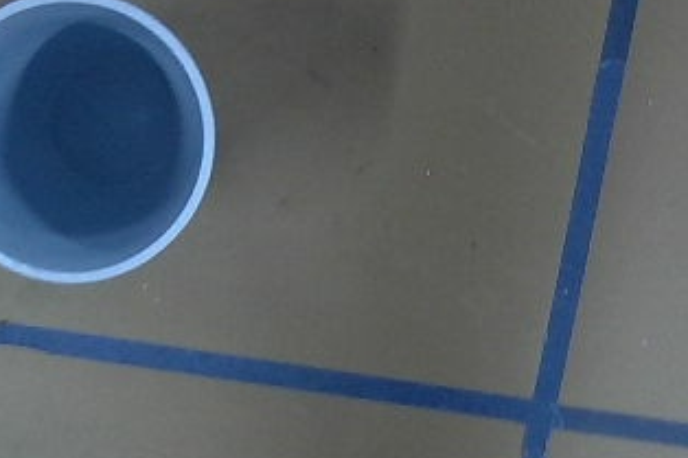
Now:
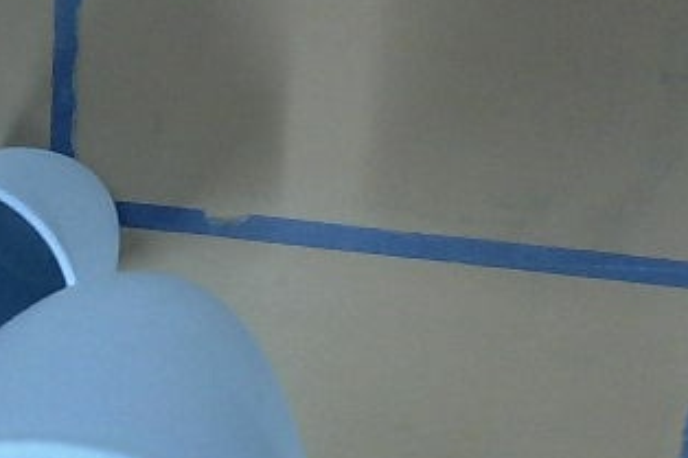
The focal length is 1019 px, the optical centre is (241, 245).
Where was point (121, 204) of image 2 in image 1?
out of view
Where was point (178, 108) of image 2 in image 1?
out of view
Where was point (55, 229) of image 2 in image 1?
out of view
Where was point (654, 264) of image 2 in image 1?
out of view
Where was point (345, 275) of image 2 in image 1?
out of view
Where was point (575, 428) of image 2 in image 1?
out of view
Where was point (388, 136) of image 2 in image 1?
out of view
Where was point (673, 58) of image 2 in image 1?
out of view
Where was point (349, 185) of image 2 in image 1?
out of view
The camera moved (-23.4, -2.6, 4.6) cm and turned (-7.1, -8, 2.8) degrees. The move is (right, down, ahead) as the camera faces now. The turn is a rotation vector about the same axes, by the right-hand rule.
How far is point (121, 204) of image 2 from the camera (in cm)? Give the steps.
Same point in image 1: out of view, so can't triangulate
Depth by eye ≈ 37.6 cm
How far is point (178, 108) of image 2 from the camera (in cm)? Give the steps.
Same point in image 1: out of view, so can't triangulate
Depth by eye ≈ 36.4 cm
